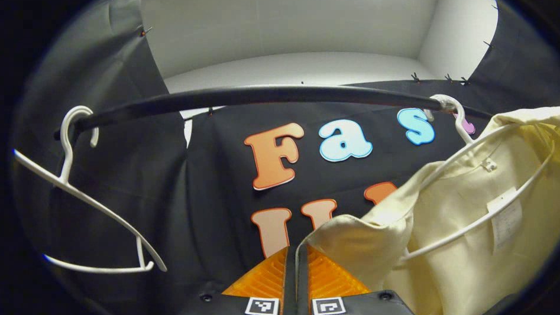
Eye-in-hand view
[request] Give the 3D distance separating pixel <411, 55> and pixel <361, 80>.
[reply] Somewhere around 1.490 metres.
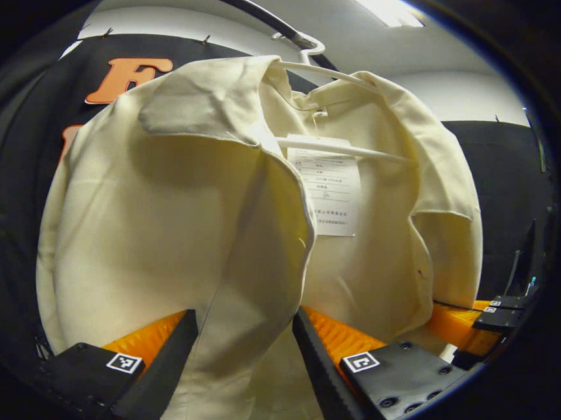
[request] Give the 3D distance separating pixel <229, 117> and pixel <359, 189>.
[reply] Somewhere around 0.107 metres.
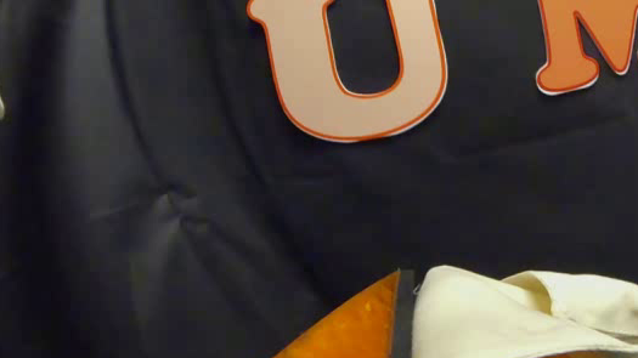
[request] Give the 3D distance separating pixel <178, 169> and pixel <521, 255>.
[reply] Somewhere around 0.586 metres.
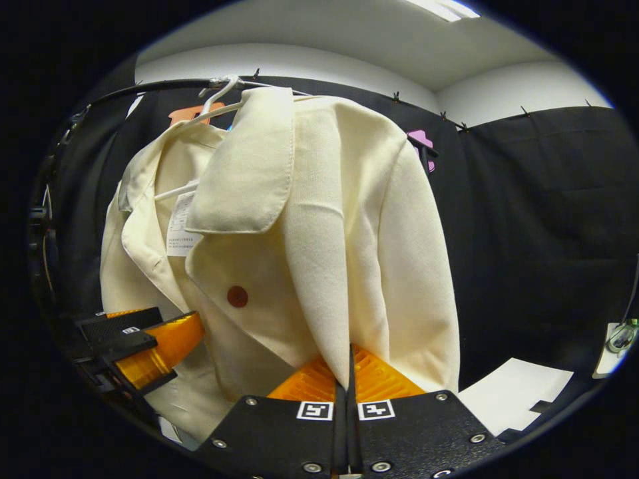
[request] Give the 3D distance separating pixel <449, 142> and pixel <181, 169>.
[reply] Somewhere around 1.333 metres.
